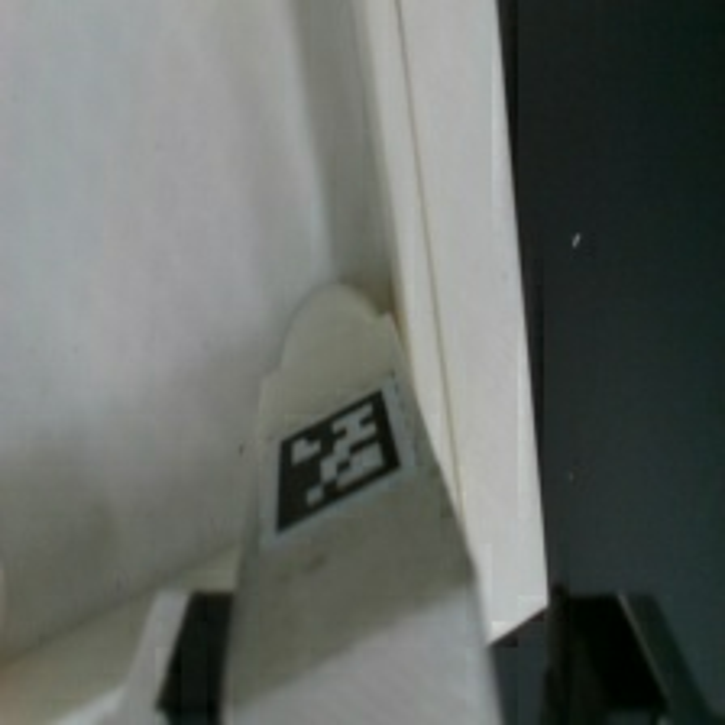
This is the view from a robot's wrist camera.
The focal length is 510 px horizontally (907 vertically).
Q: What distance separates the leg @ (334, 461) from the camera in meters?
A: 0.086 metres.
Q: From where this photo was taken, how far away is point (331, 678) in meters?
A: 0.059 metres.
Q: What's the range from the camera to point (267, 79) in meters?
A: 0.133 metres.
